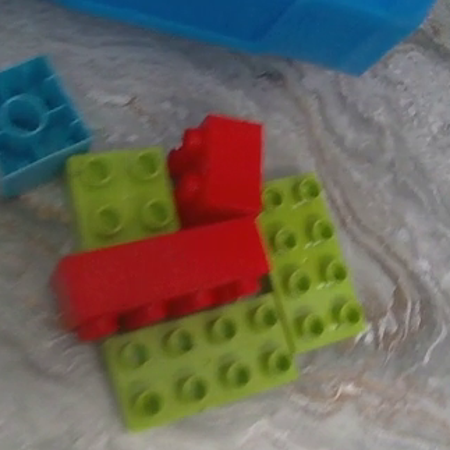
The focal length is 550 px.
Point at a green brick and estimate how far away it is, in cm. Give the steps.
Location: (121, 190)
Edge pixels: (72, 204), (170, 188)
Span in the image = √((170 − 72)² + (204 − 188)²) = 99 px
Physical span ≈ 3.2 cm
Depth = focal length × physical span ÷ span in the image = 550 × 3.2 ÷ 99 = 17.8 cm
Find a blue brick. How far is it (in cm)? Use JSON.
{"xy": [22, 121], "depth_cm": 17.2}
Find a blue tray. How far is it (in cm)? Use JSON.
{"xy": [335, 16], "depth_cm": 17.2}
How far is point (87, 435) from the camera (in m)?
0.178
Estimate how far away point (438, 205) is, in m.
0.234
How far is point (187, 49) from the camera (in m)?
0.213
